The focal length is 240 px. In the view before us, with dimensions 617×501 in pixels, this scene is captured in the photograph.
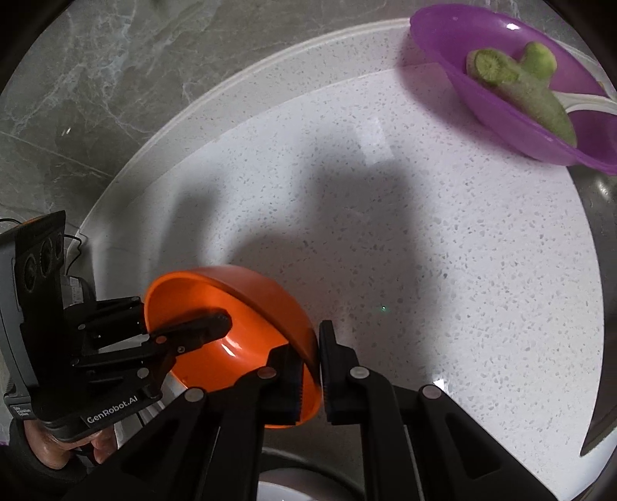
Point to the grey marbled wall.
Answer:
(77, 96)

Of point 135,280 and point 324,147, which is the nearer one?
point 324,147

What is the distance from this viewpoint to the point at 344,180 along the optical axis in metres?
0.186

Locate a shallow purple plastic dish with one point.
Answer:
(479, 98)

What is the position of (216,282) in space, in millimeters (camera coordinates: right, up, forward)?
(-39, -7, 95)

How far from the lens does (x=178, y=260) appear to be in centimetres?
25.5

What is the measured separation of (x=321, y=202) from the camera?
192mm

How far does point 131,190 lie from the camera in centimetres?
31.9

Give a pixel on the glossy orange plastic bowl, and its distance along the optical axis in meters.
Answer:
[231,332], 0.161 meters

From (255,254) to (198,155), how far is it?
18.7 centimetres

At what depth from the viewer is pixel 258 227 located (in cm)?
21.3

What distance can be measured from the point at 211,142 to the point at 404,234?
0.883 feet

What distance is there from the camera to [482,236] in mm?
137

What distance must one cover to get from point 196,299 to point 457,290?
0.180m

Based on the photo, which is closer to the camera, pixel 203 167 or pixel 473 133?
pixel 473 133

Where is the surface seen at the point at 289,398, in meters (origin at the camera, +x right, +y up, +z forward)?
(-0.007, -0.045, 0.070)

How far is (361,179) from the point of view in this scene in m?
0.181

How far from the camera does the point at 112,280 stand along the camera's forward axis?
34.2 centimetres

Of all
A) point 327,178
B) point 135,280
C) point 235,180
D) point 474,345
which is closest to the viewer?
point 474,345

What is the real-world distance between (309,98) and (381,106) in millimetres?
84
